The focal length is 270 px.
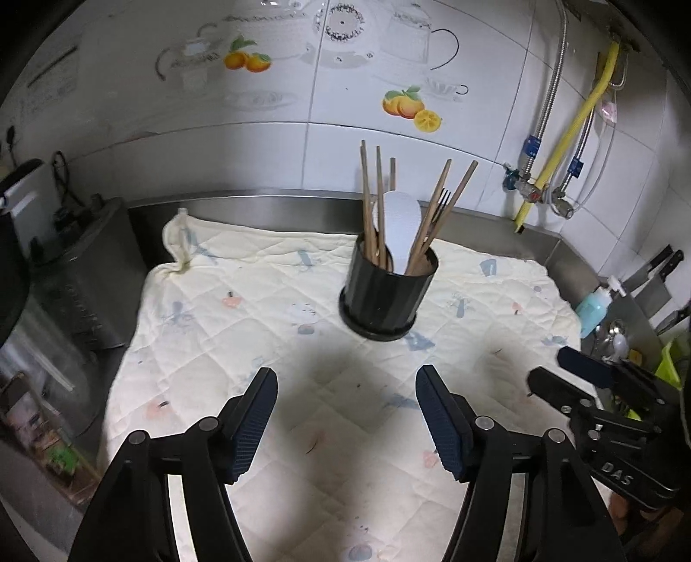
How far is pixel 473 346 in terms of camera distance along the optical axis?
14.41 inches

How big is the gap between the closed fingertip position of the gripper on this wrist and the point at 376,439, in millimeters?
171

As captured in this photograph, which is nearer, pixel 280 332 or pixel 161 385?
pixel 161 385

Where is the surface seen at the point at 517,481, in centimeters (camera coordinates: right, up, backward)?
(20.8, -22.0, -21.5)

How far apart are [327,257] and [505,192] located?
1.250ft

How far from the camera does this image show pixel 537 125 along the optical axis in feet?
0.978

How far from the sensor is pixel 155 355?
267 mm

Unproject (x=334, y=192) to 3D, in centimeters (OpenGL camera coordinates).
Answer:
(-1.8, 16.7, -39.2)

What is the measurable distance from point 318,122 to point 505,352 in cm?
44.5

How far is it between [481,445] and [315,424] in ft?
0.724

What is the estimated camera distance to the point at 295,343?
12.79 inches

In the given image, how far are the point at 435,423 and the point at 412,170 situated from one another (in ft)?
1.316

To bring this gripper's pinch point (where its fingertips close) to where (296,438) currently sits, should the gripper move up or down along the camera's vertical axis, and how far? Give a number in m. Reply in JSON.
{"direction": "down", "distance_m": 0.105}

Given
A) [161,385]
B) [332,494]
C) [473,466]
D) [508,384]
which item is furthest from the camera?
[508,384]

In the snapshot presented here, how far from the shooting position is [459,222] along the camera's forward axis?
1.460ft

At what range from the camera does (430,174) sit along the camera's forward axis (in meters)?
0.397

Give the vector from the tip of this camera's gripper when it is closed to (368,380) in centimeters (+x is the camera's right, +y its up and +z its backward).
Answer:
(2.7, -6.0, -17.5)

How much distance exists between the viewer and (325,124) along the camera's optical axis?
1.041 ft

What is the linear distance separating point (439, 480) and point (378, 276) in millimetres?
235

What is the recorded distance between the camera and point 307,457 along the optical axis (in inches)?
9.05

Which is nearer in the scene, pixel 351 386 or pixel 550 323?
pixel 351 386

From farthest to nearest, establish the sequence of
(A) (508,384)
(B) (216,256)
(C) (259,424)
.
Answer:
1. (B) (216,256)
2. (A) (508,384)
3. (C) (259,424)

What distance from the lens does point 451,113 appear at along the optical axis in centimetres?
31.7

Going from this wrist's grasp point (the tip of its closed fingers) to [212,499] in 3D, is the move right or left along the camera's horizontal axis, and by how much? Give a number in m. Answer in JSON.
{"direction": "left", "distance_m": 0.032}

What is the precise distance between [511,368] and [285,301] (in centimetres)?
35.5

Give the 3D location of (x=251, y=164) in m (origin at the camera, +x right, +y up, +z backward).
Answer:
(-0.138, 0.200, -0.339)

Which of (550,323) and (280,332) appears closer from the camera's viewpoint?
(280,332)
